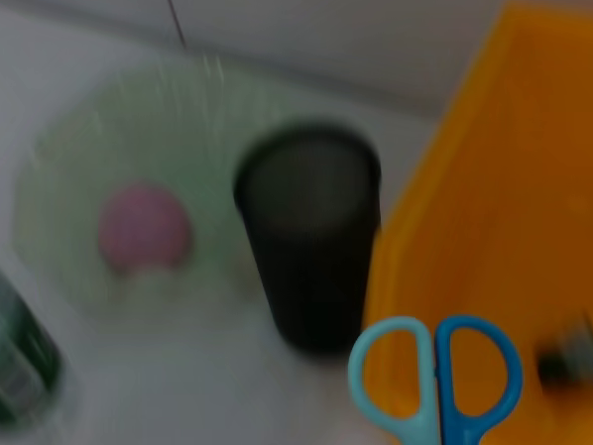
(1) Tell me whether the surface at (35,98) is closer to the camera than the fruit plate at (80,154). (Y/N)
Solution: N
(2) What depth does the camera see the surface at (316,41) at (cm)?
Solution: around 53.2 cm
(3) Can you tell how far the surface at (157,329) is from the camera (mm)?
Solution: around 465 mm
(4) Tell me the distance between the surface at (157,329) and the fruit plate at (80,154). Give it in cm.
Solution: around 27.4 cm
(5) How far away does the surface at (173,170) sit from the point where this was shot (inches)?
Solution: around 21.0 in
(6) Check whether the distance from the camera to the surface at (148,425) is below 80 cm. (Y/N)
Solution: Y
